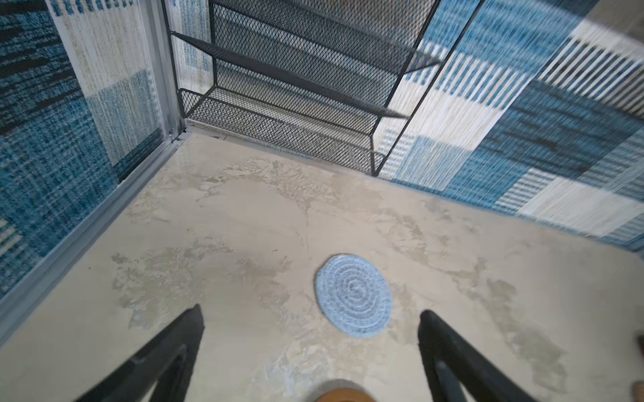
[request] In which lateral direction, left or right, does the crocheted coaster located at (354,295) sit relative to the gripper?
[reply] right
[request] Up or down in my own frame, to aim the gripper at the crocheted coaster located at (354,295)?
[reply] down
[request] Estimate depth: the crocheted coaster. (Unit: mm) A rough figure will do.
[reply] 300 mm
